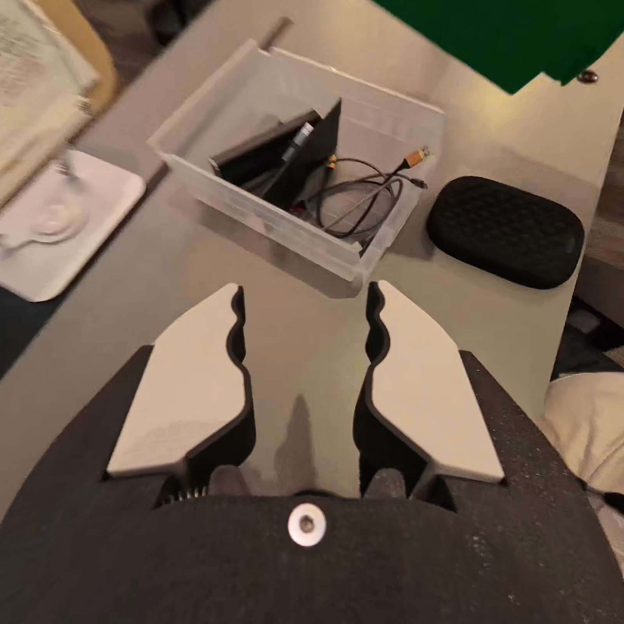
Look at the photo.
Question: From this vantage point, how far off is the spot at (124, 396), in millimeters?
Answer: 75 millimeters

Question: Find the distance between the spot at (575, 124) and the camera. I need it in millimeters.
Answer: 468 millimeters

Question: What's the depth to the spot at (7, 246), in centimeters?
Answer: 42.7 centimeters

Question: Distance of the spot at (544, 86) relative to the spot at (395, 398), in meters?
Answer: 0.672 meters

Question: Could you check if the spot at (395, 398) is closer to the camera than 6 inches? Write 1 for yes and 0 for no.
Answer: 1

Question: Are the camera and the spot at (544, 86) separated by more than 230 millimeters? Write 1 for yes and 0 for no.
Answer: 1

